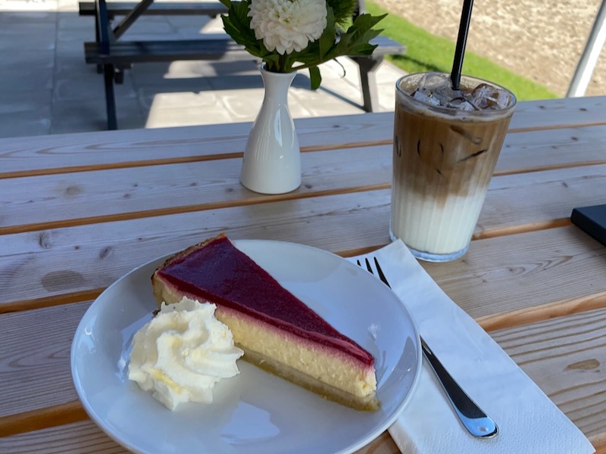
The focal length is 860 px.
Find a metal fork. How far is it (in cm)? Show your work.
Pixel: (450, 384)
Edge pixels: (365, 259), (486, 436)
Apparent size = √((486 - 365)² + (436 - 259)²) = 214 px
Actual size ≈ 12.0 cm
Distance from the camera = focal length · actual size / apparent size = 860 · 12.0 / 214 = 48.2 cm
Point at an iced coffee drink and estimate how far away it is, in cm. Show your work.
Pixel: (445, 160)
Edge pixels: (425, 259), (461, 76)
Apparent size = √((461 - 425)² + (259 - 76)²) = 187 px
Actual size ≈ 12.9 cm
Distance from the camera = focal length · actual size / apparent size = 860 · 12.9 / 187 = 59.3 cm
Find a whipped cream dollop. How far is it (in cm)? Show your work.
Pixel: (182, 353)
Edge pixels: (139, 385), (223, 324)
Apparent size = √((223 - 139)² + (385 - 324)²) = 104 px
Actual size ≈ 5.8 cm
Distance from the camera = focal length · actual size / apparent size = 860 · 5.8 / 104 = 48.0 cm
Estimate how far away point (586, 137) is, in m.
0.829
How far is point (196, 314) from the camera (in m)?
0.495
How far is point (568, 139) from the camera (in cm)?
82.1
